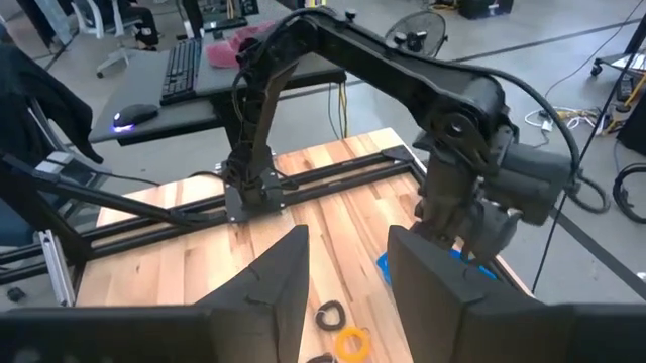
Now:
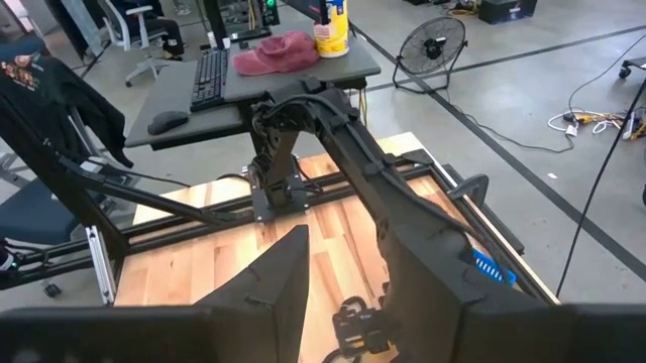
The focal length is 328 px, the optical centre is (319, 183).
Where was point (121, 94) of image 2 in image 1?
[92, 85]
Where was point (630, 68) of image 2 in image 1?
[601, 65]
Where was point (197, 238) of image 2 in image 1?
[166, 240]
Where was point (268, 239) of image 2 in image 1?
[242, 241]
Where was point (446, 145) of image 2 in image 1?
hidden
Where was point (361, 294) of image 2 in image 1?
[339, 299]
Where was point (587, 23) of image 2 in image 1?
[562, 21]
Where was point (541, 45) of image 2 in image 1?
[518, 42]
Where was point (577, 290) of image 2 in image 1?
[552, 285]
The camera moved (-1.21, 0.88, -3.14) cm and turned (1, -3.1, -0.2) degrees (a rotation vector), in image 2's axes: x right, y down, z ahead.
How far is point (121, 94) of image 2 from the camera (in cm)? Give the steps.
In image 1: (92, 85)
Lens distortion: small
Without the rotation = (92, 85) rotated by (-1, 3.1, 0.2) degrees = (119, 94)
Parallax in x = 119 - 121 = -2 px, too small to triangulate
Depth ≈ 344.1 cm
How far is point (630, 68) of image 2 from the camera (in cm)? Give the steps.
In image 1: (601, 65)
Lens distortion: small
Without the rotation = (601, 65) rotated by (-1, 3.1, 0.2) degrees = (632, 67)
Parallax in x = 632 - 630 = 2 px, too small to triangulate
Depth ≈ 263.2 cm
